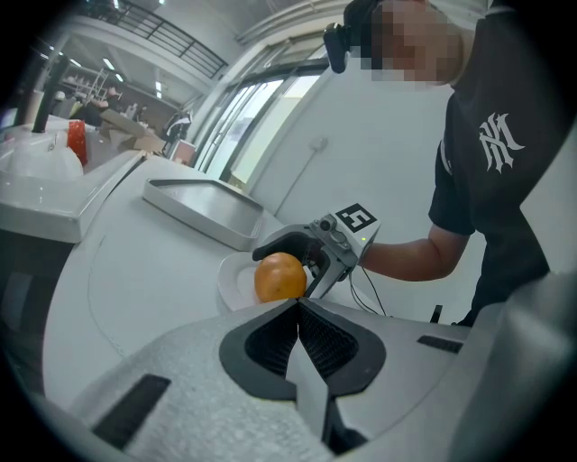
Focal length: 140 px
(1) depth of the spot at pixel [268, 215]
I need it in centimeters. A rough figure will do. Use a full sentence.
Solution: The estimated depth of the spot at pixel [268, 215] from the camera is 67 cm.
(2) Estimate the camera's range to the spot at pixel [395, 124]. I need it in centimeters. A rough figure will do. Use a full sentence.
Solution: The spot at pixel [395, 124] appears at a camera distance of 51 cm.
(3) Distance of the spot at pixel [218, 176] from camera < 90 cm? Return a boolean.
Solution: false
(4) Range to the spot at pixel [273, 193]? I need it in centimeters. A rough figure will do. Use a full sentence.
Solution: Along the camera's viewing axis, the spot at pixel [273, 193] is 86 cm out.
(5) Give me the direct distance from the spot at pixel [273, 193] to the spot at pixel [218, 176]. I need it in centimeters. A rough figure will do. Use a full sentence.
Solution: The direct distance between the spot at pixel [273, 193] and the spot at pixel [218, 176] works out to 137 cm.
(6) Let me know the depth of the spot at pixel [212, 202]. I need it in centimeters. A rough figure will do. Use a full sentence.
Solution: Looking through the camera, the spot at pixel [212, 202] is about 35 cm away.
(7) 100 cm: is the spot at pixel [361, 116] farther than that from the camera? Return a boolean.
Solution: false
